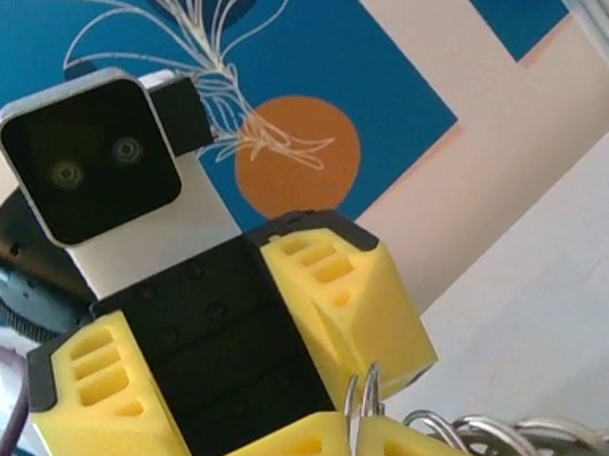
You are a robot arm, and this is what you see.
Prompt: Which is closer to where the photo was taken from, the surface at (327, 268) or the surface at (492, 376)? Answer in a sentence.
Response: That would be the surface at (327, 268).

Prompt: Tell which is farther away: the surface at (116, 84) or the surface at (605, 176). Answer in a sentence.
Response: The surface at (605, 176) is farther.

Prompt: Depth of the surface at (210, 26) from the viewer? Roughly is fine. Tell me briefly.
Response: 0.73 meters or so.

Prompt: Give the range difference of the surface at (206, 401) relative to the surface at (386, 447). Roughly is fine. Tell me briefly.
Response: Around 0.11 meters, I think.

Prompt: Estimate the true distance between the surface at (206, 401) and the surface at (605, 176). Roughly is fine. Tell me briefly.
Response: ~0.64 meters

